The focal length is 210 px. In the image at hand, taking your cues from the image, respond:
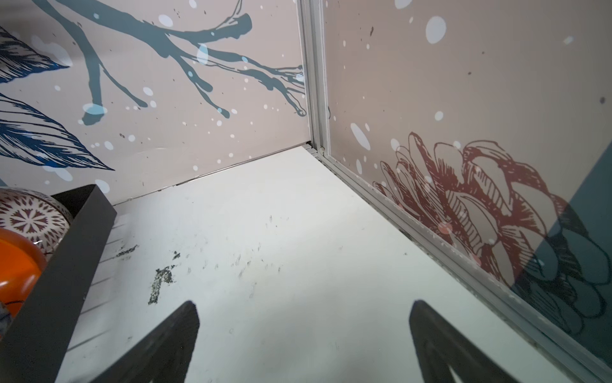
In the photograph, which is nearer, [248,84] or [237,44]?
[237,44]

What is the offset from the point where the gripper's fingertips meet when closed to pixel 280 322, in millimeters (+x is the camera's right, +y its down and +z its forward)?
(-22, 67, 108)

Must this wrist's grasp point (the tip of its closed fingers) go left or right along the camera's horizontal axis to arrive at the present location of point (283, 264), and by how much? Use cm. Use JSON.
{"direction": "left", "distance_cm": 2.4}

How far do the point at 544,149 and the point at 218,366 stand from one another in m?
0.322

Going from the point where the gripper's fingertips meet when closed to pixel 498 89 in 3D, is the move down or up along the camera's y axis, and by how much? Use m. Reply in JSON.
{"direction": "up", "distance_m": 0.135}

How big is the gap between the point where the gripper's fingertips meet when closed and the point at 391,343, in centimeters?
13.3

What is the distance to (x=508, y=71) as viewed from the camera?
18.3 cm

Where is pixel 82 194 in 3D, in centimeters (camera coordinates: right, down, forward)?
(-30.6, 0.7, 29.5)

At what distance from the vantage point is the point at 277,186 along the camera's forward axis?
0.382m

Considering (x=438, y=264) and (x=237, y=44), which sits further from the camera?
(x=237, y=44)

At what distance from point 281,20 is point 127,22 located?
0.255 metres

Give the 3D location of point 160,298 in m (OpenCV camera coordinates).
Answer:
(-0.158, 0.113, 0.235)

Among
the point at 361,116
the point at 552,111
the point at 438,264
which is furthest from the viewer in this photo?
the point at 361,116

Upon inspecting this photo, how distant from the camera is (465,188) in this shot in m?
0.253

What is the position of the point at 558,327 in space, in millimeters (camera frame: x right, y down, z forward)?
(252, 129, 213)

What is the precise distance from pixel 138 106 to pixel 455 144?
505 mm

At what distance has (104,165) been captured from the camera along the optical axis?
0.404m

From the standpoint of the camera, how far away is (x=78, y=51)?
33.1 cm

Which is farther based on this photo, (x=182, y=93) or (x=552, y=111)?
(x=182, y=93)

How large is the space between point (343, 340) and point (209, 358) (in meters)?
0.117

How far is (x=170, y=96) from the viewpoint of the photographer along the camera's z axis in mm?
401

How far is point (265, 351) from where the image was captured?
0.608 feet

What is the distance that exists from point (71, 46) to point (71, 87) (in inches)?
2.27

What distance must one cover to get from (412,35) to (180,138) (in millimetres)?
430

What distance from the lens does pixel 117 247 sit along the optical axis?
30.5 centimetres

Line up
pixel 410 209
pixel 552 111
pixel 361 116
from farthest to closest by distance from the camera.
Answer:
pixel 361 116 > pixel 410 209 > pixel 552 111

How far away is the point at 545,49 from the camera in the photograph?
0.161m
